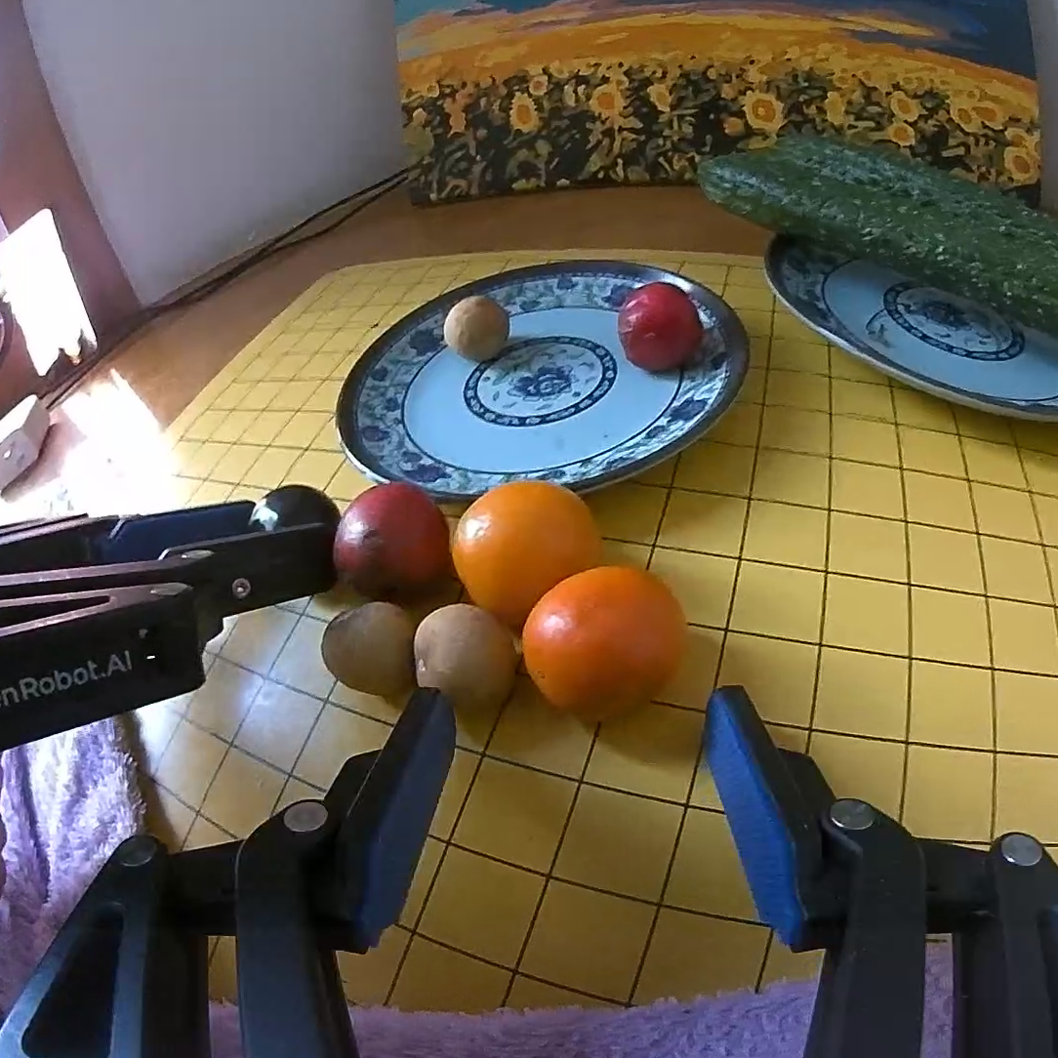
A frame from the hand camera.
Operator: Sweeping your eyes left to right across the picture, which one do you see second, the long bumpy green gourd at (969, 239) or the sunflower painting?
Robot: the long bumpy green gourd
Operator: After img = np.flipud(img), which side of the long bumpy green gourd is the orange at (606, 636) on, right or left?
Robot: left
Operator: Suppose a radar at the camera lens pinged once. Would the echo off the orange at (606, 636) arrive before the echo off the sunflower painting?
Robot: yes
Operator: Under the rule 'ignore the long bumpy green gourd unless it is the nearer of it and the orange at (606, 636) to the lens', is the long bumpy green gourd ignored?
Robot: yes
